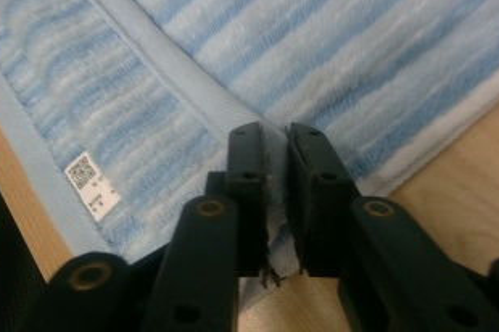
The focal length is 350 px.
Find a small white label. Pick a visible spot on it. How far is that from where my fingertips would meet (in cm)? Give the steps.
Where the fingertips would meet: pixel (266, 158), depth ≈ 11.2 cm
Small white label: pixel (90, 182), depth ≈ 12.7 cm
Ahead = object depth - fingertip depth = 12.7 - 11.2 = 1.5 cm
Right of the fingertips ≈ -6.3 cm
Down from the fingertips ≈ 1.0 cm
Total distance = √(ahead² + right² + down²) = √(1.5² + (-6.3)² + 1.0²) = 6.6 cm
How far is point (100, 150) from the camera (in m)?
0.129
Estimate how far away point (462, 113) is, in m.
0.093
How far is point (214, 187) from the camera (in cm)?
8.6
